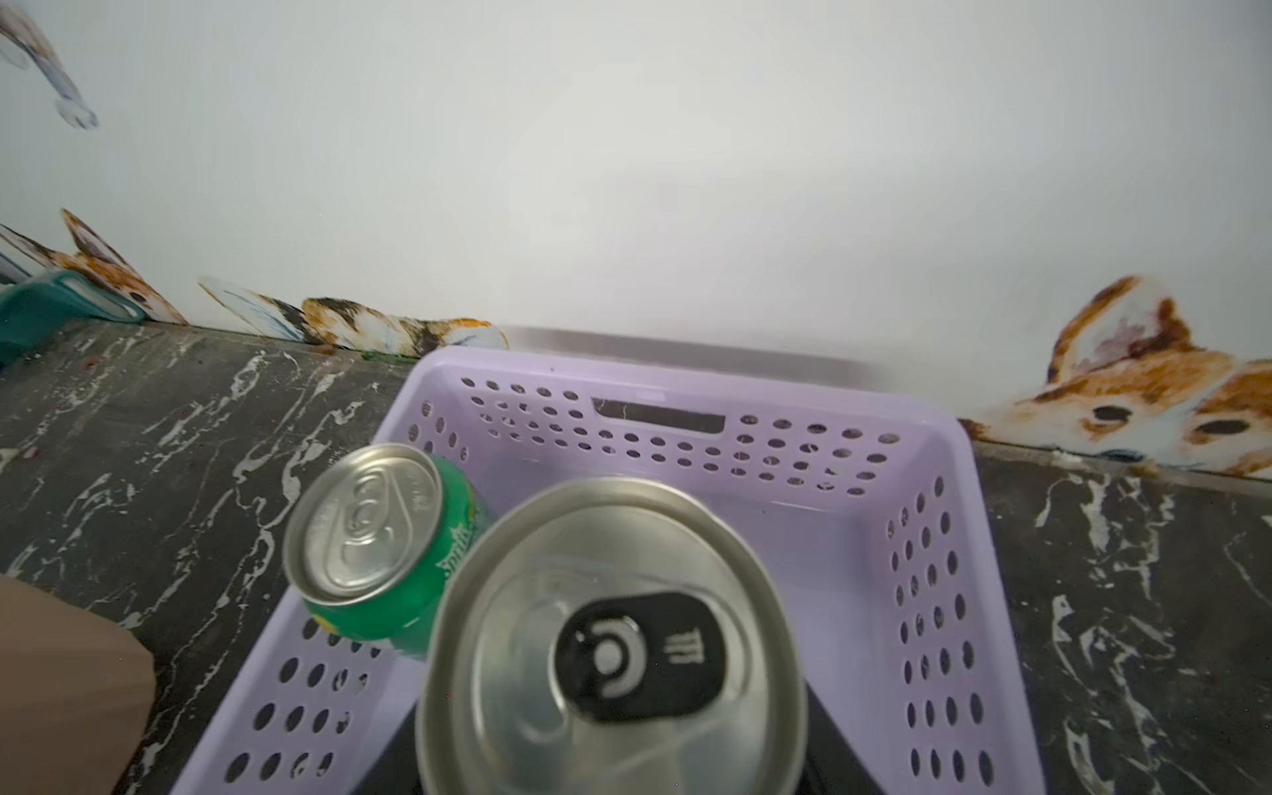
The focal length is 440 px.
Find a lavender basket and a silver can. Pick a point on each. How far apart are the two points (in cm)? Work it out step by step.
Lavender basket: at (837, 476), depth ~ 22.5 cm
Silver can: at (616, 677), depth ~ 7.2 cm
Gap across the image ~ 11.2 cm
Depth gap = 22.5 - 7.2 = 15.3 cm
Distance = sqrt(gap across the image**2 + depth gap**2) = sqrt(11.2**2 + 15.3**2) = 19.0 cm
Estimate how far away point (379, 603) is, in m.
0.141
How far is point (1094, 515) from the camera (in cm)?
23.4
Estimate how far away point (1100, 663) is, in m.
0.200
